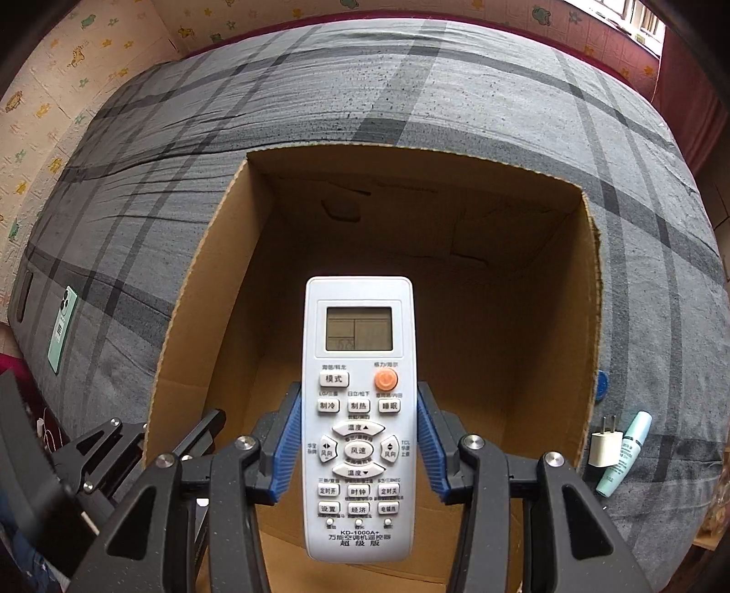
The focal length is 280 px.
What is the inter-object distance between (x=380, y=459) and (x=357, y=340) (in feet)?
0.16

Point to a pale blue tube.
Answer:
(628, 454)

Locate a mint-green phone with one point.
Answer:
(62, 335)

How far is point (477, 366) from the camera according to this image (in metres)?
0.20

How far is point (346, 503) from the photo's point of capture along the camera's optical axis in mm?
92

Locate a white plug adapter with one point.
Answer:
(605, 445)

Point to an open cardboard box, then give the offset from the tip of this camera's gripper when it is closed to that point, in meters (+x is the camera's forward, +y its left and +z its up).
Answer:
(566, 319), offset (-0.004, -0.114, 0.035)

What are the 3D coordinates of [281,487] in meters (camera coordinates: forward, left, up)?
(0.071, 0.023, -0.051)

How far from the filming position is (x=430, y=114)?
0.29 metres

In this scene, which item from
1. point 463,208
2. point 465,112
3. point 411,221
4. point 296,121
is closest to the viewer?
point 463,208

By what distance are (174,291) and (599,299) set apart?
1.220ft

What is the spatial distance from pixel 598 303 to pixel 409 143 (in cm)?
27.1

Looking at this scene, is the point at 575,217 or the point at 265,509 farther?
the point at 265,509

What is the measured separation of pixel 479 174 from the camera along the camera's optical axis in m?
0.13

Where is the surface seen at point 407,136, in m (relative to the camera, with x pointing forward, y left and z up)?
(0.281, -0.057, 0.214)

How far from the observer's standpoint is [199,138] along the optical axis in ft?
1.21

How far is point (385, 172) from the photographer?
154 mm

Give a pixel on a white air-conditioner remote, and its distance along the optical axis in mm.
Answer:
[359, 411], 102 mm

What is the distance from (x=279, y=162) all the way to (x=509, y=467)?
20.1 centimetres

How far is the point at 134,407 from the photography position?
0.786ft

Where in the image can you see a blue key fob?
(601, 386)

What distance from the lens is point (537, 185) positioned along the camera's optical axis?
0.12m

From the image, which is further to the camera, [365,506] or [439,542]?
[439,542]
